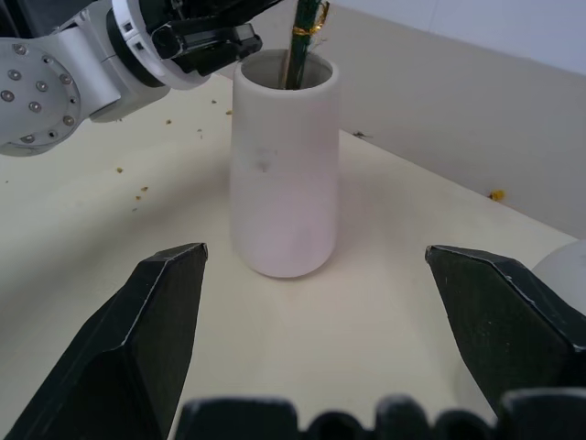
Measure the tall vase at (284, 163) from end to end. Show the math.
Physical size ~ 14.9 cm
Edge pixels: (283, 278), (286, 50)
Apparent size = sqrt((286 - 283)**2 + (278 - 50)**2) = 228 px
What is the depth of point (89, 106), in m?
0.210
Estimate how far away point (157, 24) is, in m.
0.185
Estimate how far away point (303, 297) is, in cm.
25.5
